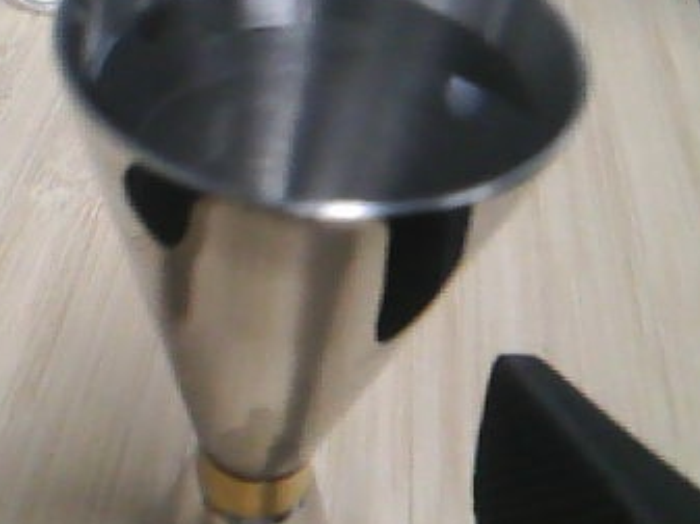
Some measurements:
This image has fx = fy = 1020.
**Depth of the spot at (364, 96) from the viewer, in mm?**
111 mm

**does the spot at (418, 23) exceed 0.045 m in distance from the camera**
yes

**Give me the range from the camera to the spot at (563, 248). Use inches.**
9.7 in

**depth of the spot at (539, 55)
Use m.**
0.099 m

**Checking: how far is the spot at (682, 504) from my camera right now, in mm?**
91 mm

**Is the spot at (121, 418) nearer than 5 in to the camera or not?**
no

